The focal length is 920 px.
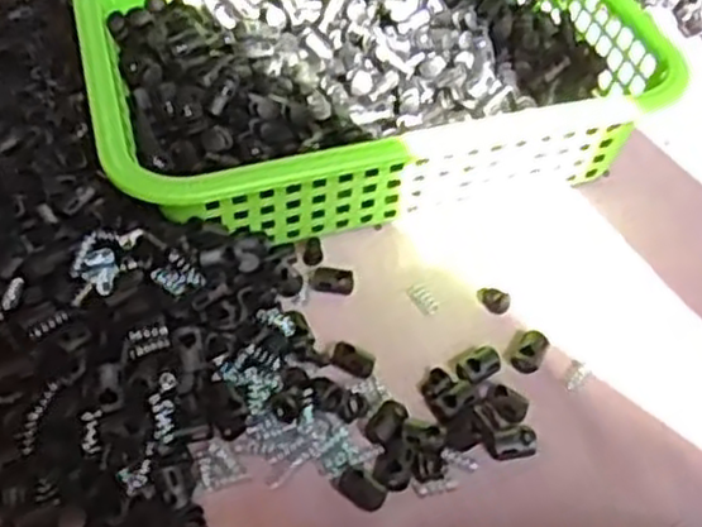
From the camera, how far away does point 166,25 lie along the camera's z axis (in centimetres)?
52.7

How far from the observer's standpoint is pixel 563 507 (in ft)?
1.283

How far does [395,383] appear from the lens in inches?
17.00

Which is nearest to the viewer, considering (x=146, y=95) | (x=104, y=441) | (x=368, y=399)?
(x=104, y=441)

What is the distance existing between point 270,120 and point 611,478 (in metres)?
0.235

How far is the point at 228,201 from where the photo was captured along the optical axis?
1.449 feet

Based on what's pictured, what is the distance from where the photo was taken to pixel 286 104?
1.565 ft

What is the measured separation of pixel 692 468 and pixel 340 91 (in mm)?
270

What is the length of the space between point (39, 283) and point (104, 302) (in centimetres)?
2.9

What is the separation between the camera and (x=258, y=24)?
1.772 ft

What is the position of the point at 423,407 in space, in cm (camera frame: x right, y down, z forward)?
(3.3, 6.6, 42.1)

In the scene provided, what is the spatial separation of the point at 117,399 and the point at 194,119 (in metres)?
0.153

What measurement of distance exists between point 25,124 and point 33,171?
3.9cm

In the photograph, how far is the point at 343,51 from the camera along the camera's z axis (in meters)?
0.542

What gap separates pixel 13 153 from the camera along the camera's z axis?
47.2 cm

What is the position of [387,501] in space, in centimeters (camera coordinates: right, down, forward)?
(1.5, 10.0, 39.0)

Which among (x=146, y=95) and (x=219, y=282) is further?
(x=146, y=95)

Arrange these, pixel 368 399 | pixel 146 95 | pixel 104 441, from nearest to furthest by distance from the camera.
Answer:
pixel 104 441 → pixel 368 399 → pixel 146 95

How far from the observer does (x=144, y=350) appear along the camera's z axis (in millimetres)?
406

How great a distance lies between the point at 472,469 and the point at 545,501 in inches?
1.31

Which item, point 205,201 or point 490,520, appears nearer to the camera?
point 490,520

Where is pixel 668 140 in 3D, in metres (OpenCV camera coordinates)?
(0.193, -0.075, 0.557)

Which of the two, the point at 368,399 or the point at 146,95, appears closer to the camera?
the point at 368,399
